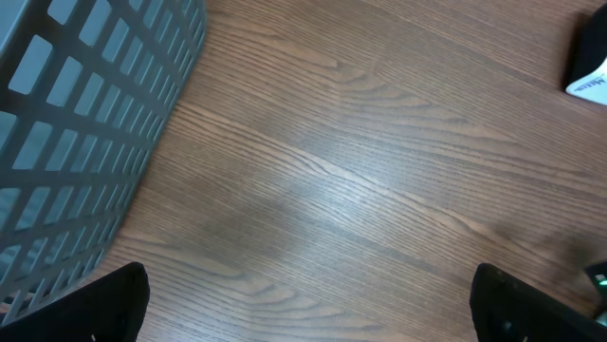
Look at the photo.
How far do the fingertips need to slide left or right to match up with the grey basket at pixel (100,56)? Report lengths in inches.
4.7 inches left
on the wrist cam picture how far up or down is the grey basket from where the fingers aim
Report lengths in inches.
2.1 inches up
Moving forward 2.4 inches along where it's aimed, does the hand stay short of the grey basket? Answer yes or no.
yes
